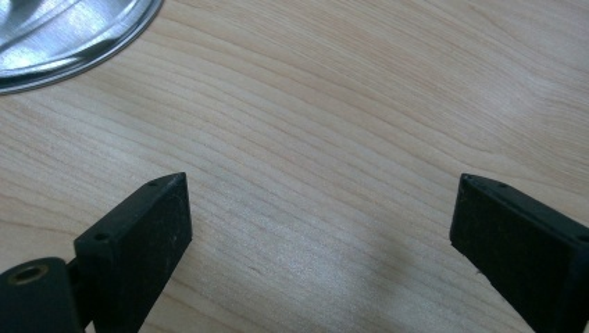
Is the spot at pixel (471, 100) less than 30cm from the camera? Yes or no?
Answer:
Yes
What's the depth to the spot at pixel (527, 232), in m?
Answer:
About 0.065m
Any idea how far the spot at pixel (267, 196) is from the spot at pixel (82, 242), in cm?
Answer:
About 7.0cm
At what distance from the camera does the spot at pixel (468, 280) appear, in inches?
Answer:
About 4.5in
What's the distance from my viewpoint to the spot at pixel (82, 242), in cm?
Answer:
About 5.6cm
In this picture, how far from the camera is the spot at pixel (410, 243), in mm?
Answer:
About 118mm
